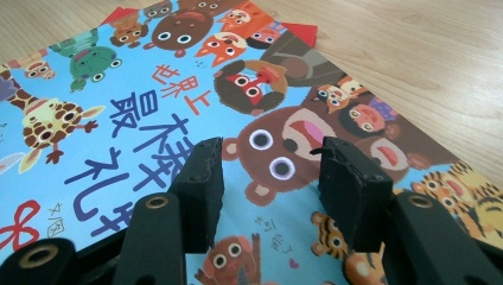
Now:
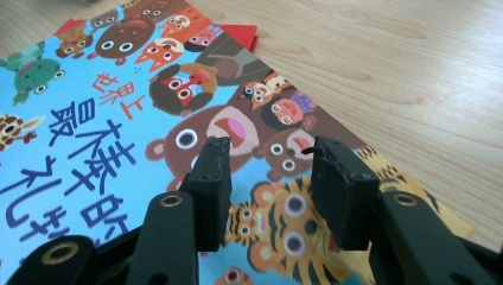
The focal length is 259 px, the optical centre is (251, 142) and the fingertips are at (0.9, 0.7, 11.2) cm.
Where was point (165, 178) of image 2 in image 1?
[242, 180]
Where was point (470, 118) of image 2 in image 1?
out of view
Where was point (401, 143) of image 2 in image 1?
[481, 158]
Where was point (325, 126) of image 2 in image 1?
[410, 136]
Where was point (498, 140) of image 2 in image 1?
out of view
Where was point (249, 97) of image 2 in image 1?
[324, 101]
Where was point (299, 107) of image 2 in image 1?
[379, 114]
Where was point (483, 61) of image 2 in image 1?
out of view
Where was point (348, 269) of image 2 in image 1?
out of view
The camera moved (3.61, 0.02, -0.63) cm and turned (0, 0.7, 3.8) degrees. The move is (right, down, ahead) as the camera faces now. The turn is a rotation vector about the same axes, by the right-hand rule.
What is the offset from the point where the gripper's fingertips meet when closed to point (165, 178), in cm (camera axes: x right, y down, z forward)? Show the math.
Same point in image 1: (242, 180)
Lens distortion: small
Without the rotation = (242, 180) rotated by (0, -0.7, -3.8) degrees = (241, 181)
Shift in x = 241 - 165 = 76 px
Pixels from centre = 241 - 251 = -10 px
Depth = (focal length · move right - pixels from centre · move ahead) / shift = (259 · 3.61 - (-10) · (-0.63)) / 76 = (934.99 - 6.3) / 76 = 928.69 / 76 = 12.2 cm
Right of the camera = (x - centre x) · depth / focal length = (165 - 251) · 12.2 / 259 = -4.1 cm
Down from the camera = (y - centre y) · depth / focal length = (178 - 142) · 12.2 / 259 = 1.7 cm
From the fingertips = (right, down, depth) - fingertips = (-4.1, 1.7, 12.2) - (0.9, 0.7, 11.2) = (-5.0, 1.0, 1.0) cm
If I closed now, would that point be between the fingertips? maybe
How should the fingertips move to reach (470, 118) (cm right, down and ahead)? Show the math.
Same point in image 1: out of view, so can't triangulate
Depth ≈ 14.4 cm
Right of the camera = (x - centre x) · depth / focal length = (470 - 251) · 14.4 / 259 = 12.2 cm
Down from the camera = (y - centre y) · depth / focal length = (118 - 142) · 14.4 / 259 = -1.3 cm
From the fingertips = (right, down, depth) - fingertips = (12.2, -1.3, 14.4) - (0.9, 0.7, 11.2) = (11.3, -2.0, 3.2) cm
If I closed now, would that point be between the fingertips? no
